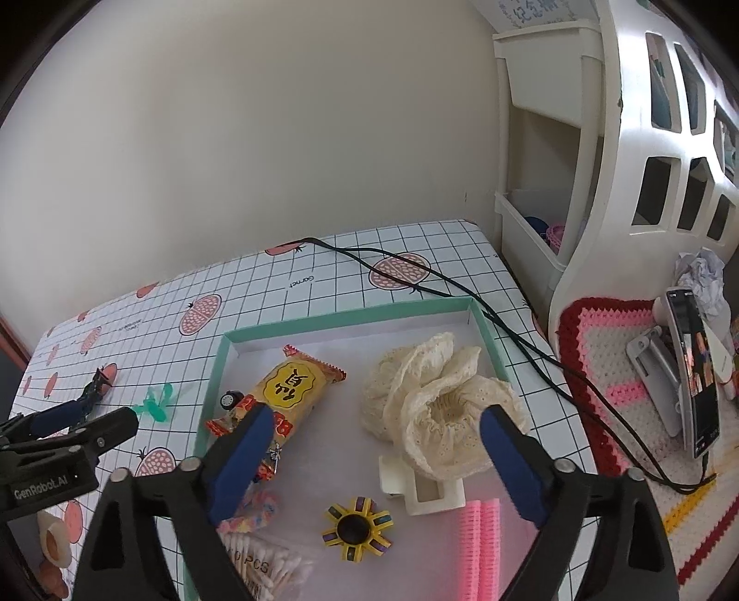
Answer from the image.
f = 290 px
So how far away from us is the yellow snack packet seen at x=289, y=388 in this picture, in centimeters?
18.7
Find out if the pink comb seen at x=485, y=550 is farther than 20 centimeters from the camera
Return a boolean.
False
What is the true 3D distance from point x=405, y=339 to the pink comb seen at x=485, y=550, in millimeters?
185
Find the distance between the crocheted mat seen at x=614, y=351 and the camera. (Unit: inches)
8.1
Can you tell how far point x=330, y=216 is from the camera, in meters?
0.478
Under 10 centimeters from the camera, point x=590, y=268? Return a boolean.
False
